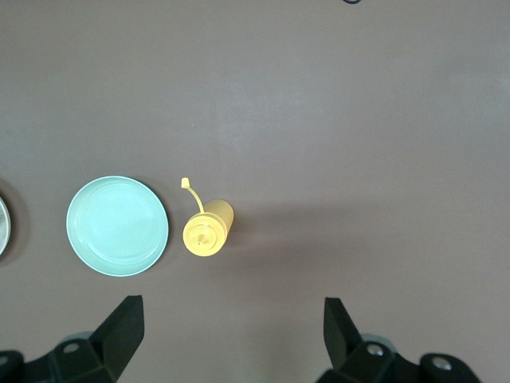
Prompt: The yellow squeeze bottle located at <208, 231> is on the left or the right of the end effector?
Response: Left

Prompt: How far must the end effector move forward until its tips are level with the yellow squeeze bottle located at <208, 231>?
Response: 271 mm

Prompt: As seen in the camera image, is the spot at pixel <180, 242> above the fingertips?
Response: Yes

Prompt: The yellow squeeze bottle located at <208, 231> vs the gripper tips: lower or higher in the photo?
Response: Higher

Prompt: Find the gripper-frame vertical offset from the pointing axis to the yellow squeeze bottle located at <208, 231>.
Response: Down 27 mm

